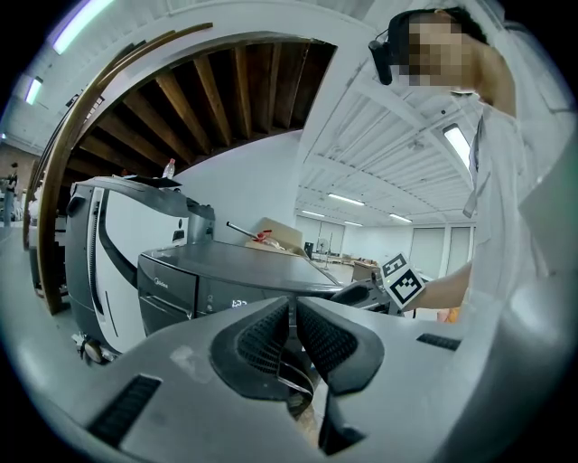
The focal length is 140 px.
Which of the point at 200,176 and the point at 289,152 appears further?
the point at 289,152

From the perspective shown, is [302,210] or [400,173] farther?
[302,210]

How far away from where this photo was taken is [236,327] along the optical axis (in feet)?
0.207

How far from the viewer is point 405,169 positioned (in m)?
2.041

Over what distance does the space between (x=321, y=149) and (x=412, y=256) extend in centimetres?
495.7

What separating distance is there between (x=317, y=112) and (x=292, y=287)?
1.834m

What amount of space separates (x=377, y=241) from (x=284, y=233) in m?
4.593

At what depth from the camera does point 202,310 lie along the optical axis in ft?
0.852

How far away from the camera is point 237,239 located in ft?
5.514

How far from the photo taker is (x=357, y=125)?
60.30 inches

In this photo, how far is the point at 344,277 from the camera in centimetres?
440.4

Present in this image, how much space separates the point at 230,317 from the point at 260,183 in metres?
1.815

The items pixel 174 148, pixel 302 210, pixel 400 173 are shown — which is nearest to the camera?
pixel 174 148

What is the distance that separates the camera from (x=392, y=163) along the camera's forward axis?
6.680 ft

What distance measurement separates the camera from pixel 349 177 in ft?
9.628

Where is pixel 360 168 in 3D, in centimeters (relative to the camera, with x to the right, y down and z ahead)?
(147.0, -133.0, 256.1)

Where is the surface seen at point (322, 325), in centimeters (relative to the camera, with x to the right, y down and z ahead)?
(2.0, 6.1, 7.6)

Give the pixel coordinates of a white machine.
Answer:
(109, 245)
